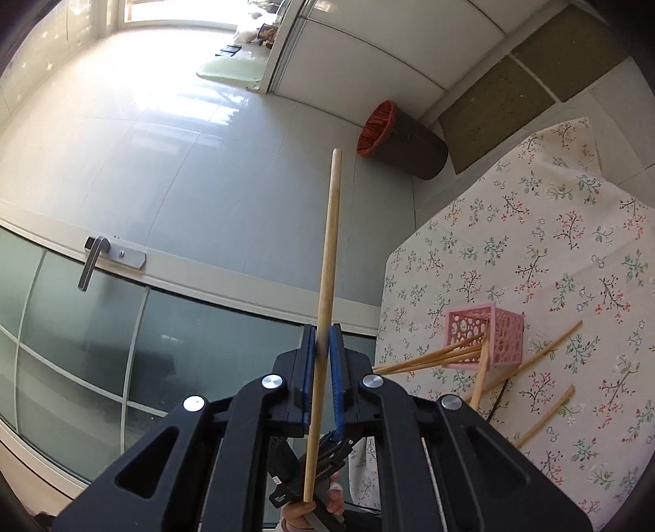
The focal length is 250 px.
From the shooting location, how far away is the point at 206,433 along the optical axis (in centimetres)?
6.0

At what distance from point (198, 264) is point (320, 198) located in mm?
468

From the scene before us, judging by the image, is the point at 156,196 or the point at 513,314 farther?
the point at 156,196

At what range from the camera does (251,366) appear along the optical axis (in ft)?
1.664

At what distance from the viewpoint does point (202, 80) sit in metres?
0.771

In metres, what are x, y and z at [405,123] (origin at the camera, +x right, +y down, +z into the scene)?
(0.290, -0.518, 0.749)

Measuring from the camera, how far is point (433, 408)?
7.0 centimetres

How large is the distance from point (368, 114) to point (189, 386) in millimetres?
1173

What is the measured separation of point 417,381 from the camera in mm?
433

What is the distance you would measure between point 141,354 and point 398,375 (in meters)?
0.562

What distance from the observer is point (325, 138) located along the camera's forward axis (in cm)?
91.5

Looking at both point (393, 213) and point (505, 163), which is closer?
point (505, 163)

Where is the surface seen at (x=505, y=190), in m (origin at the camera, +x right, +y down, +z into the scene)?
(0.301, -0.133, 0.321)

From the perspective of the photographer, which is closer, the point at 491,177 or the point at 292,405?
the point at 292,405

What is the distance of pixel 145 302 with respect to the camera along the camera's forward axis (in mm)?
456

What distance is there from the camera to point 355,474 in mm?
459

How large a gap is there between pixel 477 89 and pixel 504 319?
3.170ft
